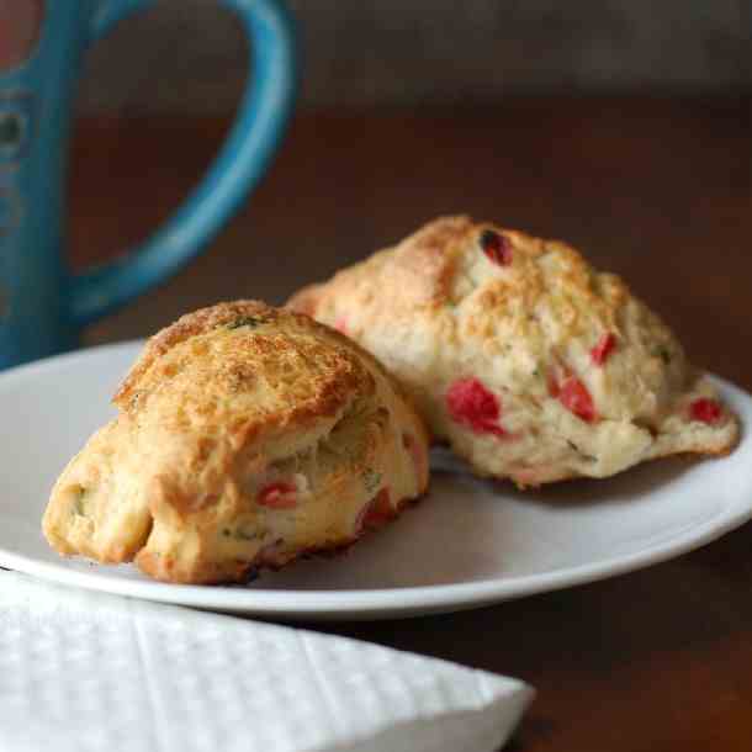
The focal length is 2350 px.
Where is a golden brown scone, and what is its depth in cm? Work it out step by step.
Pixel: (525, 354)
Endpoints: (340, 273), (732, 443)
Span in the image = sqrt((732 - 340)**2 + (443 - 273)**2) = 427 px
Real span ~ 9.4 cm
Depth = focal length * real span / span in the image = 2350 * 9.4 / 427 = 51.7 cm
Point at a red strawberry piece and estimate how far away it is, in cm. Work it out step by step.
Pixel: (475, 407)
Endpoints: (453, 384), (504, 435)
Span in the image = sqrt((504 - 453)**2 + (435 - 384)**2) = 72 px
Real span ~ 1.6 cm
Depth = focal length * real span / span in the image = 2350 * 1.6 / 72 = 52.2 cm
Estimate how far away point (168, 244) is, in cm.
65.6
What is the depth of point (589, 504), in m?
0.508
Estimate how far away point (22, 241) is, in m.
0.625
